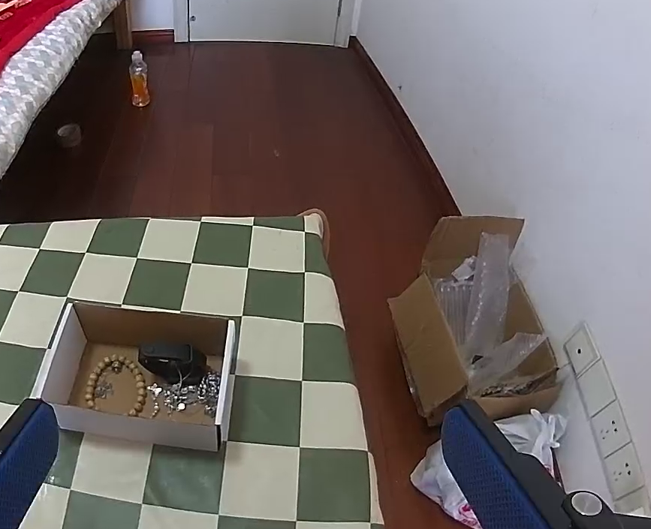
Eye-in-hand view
range pixel 598,112 to the open carton seen at 469,331:
54.9 cm
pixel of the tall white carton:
Not in the image
range pixel 76,163 to pixel 525,128:
135.7 cm
true distance the small open cardboard box seen at 225,376 to pixel 498,111:
102.7 cm
